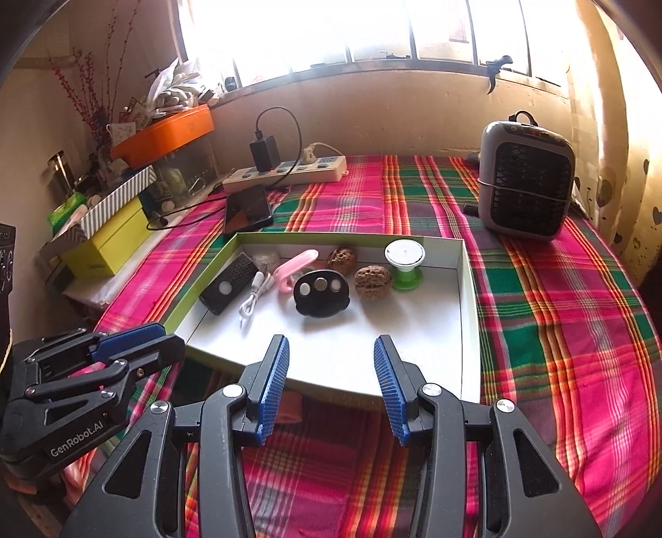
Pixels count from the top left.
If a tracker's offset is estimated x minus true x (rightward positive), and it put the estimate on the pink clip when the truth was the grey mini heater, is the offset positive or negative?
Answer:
negative
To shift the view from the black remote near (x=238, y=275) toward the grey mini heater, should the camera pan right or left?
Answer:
right
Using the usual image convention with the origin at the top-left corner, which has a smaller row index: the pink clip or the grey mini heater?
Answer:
the grey mini heater
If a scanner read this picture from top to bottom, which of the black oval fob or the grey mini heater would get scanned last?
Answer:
the black oval fob
